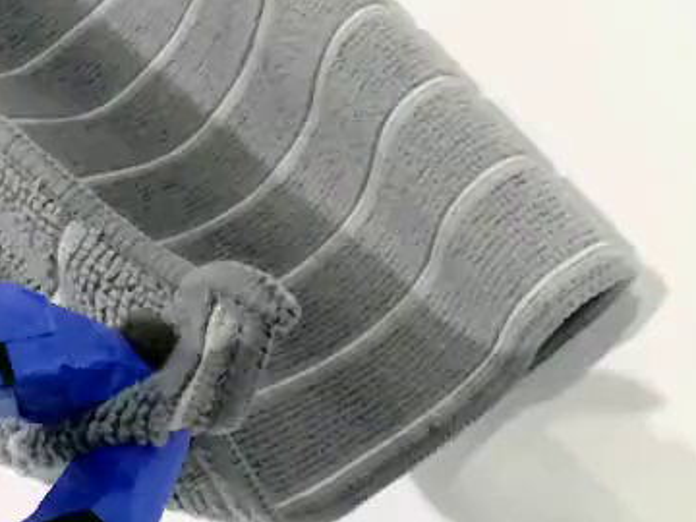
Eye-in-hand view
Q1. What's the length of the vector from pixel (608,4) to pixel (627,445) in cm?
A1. 9.5 cm or so.

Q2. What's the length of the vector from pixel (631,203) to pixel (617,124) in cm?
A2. 1.7 cm or so.

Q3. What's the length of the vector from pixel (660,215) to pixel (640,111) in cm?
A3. 2.2 cm or so.

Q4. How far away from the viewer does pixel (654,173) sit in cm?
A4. It's roughly 19.2 cm from the lens.

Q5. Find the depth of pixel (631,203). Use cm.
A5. Around 19.6 cm.

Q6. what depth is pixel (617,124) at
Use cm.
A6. Roughly 19.5 cm from the viewpoint.

